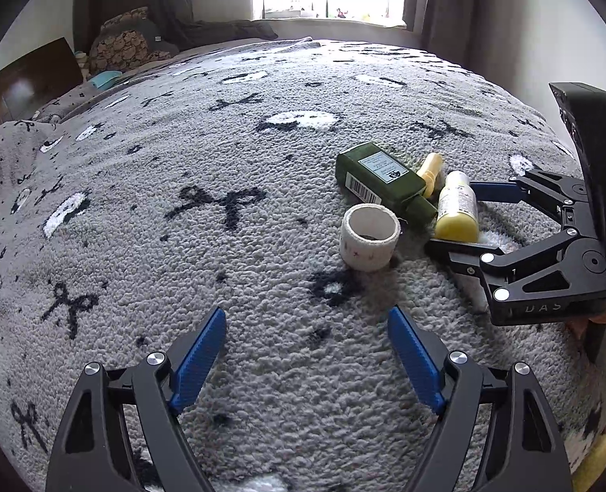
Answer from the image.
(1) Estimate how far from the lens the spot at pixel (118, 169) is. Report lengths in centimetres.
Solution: 22.9
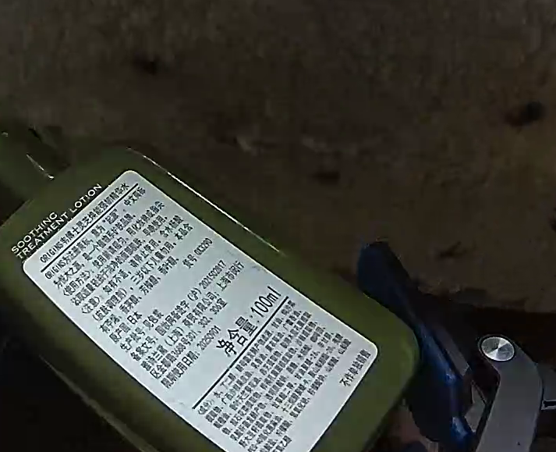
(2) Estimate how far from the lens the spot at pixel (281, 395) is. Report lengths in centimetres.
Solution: 7.7
